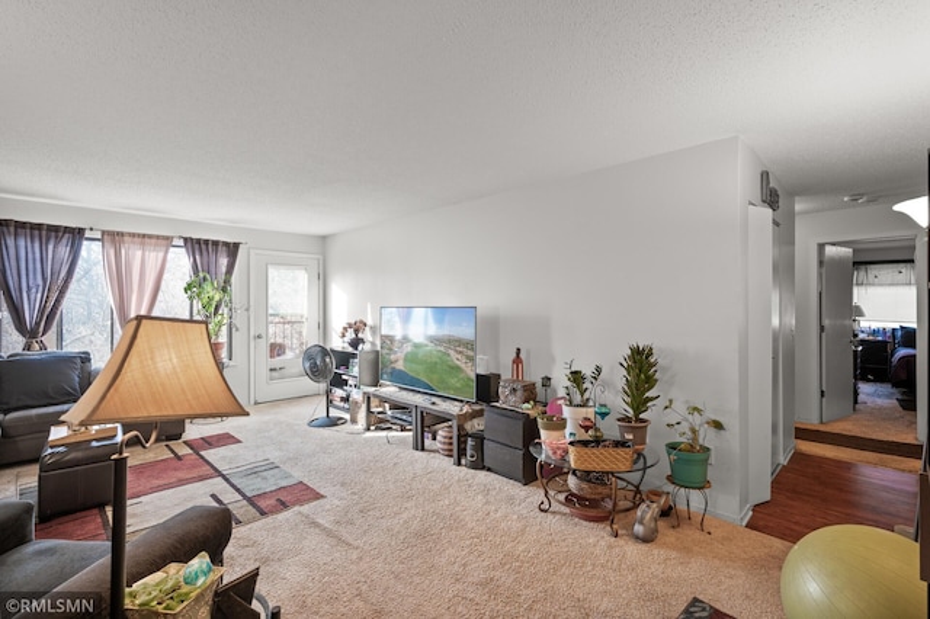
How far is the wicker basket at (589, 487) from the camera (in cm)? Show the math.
Edges: (567, 484), (611, 487)
Actual size ≈ 28.5 cm
Size in pixels = sqrt((611 - 567)^2 + (487 - 484)^2) = 44 px
Focal length ≈ 440 px
Depth = focal length * actual size / size in pixels = 440 * 28.5 / 44 = 285.0 cm
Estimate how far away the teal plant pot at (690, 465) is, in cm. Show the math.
Edges: (684, 442), (684, 487)
Actual size ≈ 28.2 cm
Size in pixels = 487 - 442 = 45 px
Depth = focal length * actual size / size in pixels = 440 * 28.2 / 45 = 275.7 cm
